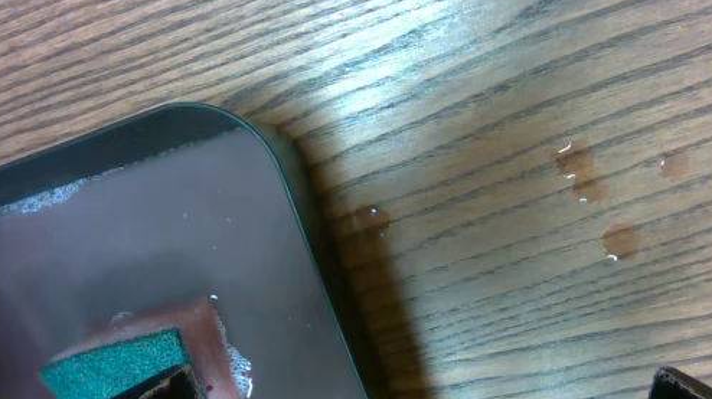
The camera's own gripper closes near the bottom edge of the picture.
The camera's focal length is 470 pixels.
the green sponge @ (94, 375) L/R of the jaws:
left
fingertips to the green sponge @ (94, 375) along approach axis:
2.3 in
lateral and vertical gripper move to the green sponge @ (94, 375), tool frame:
left: 4.8 in, down: 2.1 in
